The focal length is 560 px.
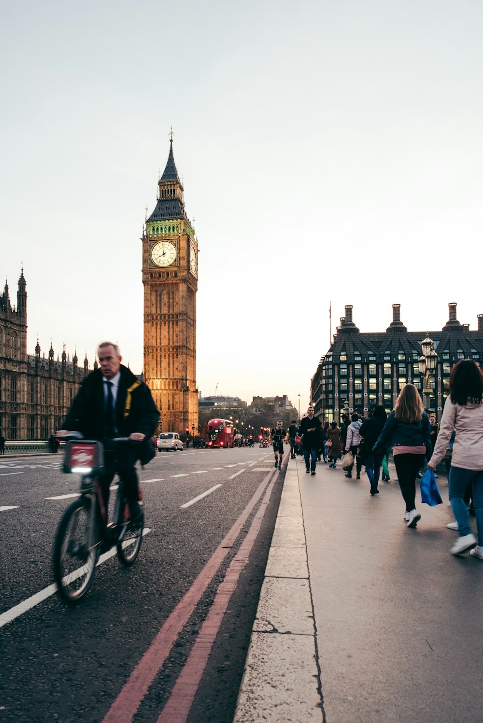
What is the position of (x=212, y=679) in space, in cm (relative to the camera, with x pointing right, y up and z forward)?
(-15, -163, 287)

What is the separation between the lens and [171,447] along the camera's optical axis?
43.9 m

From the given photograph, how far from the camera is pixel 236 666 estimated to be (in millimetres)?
3012

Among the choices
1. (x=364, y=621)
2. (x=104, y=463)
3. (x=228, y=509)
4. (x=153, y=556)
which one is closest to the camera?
(x=364, y=621)

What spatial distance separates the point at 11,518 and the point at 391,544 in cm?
491

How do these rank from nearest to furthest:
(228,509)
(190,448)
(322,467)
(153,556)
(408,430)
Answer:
(153,556) → (408,430) → (228,509) → (322,467) → (190,448)

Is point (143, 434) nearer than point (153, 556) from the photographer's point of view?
Yes

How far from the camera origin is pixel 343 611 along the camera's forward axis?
11.9 ft

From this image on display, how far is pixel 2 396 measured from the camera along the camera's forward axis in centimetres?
6406

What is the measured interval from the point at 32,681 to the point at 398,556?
349 cm

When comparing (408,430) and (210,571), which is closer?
(210,571)

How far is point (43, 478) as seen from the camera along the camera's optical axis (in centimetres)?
1402

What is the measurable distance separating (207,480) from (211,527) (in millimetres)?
6950

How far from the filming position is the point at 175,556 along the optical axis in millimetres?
5527

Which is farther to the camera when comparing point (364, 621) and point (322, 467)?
point (322, 467)

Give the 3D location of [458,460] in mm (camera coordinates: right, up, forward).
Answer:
(2119, -966, 5492)

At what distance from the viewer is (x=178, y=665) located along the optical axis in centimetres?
303

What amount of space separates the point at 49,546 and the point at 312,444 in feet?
35.8

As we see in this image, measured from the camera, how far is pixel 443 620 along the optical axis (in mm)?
3535

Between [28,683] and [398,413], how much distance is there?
17.7 ft

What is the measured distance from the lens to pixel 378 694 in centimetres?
255

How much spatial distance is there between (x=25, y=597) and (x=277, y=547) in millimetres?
2299

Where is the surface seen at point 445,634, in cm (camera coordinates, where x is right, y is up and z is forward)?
(119, -160, 328)
